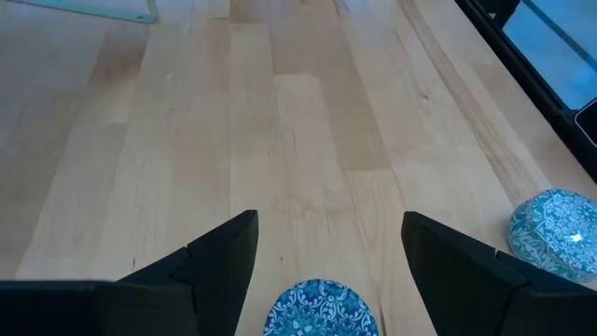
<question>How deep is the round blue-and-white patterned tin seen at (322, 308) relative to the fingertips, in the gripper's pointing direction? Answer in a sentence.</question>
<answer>The approach-axis offset between the TCP and the round blue-and-white patterned tin seen at (322, 308) is 35 mm.</answer>
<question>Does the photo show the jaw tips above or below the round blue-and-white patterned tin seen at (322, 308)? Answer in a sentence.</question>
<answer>The jaw tips appear above the round blue-and-white patterned tin seen at (322, 308) in the photo.</answer>
